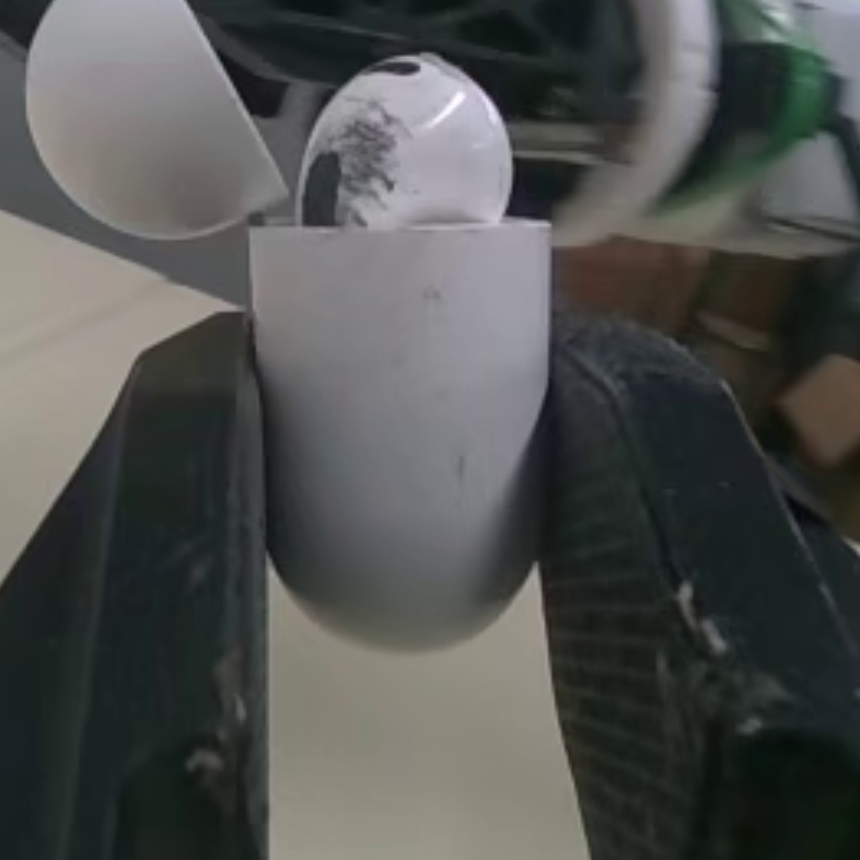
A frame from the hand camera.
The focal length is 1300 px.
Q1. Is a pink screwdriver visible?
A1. No.

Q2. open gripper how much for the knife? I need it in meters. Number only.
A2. Not in the image.

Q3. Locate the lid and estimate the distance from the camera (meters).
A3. 132,93, 0.104 m

